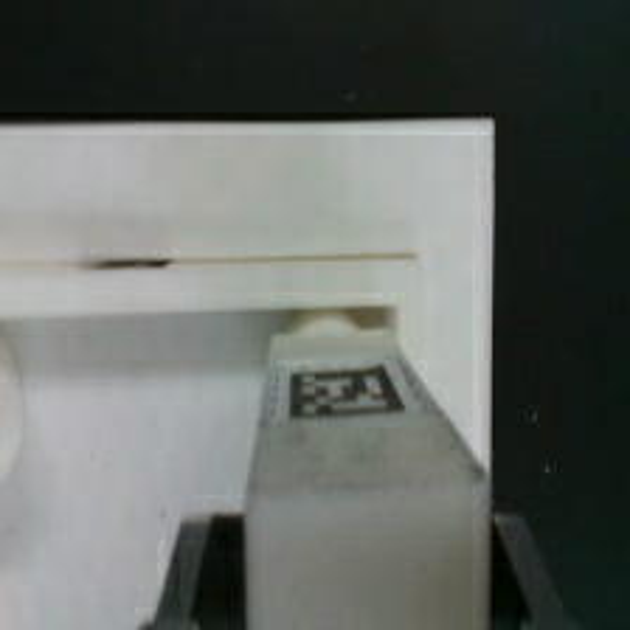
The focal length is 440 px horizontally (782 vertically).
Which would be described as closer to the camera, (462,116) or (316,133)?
(316,133)

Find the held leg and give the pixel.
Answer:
(344, 465)

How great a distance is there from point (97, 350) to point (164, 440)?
1.12 inches

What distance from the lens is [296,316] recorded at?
0.417 ft

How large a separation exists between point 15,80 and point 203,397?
85 mm

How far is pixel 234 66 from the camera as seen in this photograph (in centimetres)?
14.7

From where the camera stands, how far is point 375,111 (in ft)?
0.488

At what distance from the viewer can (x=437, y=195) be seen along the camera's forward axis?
0.123 meters

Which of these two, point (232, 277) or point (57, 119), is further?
point (57, 119)

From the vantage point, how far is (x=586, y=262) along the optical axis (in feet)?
0.505

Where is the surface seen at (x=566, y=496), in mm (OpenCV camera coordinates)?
(89, 38, 160)

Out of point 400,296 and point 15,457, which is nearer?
point 400,296

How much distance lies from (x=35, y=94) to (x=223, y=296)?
80 mm

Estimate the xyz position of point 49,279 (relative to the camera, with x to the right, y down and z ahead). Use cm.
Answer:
(-7.4, -0.5, 12.2)

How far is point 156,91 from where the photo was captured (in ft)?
0.482

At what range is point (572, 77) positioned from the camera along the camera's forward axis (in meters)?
0.149

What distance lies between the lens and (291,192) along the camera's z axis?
0.401ft

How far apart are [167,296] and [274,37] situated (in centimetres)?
6.0
